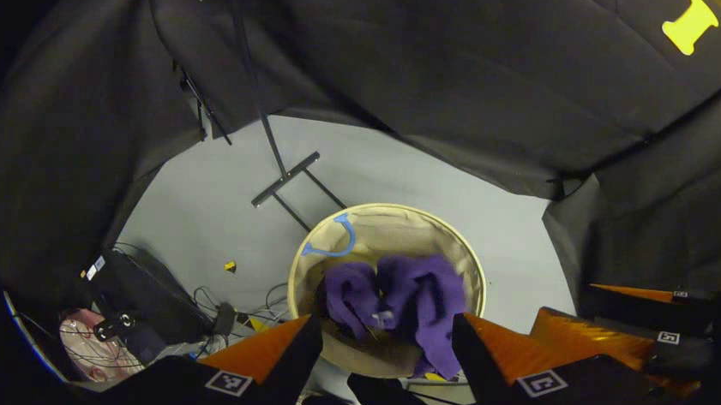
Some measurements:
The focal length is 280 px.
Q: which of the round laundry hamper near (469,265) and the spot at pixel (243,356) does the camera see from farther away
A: round laundry hamper near (469,265)
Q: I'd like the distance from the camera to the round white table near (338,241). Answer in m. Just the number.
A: No round white table visible.
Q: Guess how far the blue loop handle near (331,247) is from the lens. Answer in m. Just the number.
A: 0.540
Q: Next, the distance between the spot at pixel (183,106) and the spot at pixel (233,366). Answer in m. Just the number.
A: 1.242
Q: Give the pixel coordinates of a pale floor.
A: (388,172)
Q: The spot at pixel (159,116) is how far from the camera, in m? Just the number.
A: 0.874
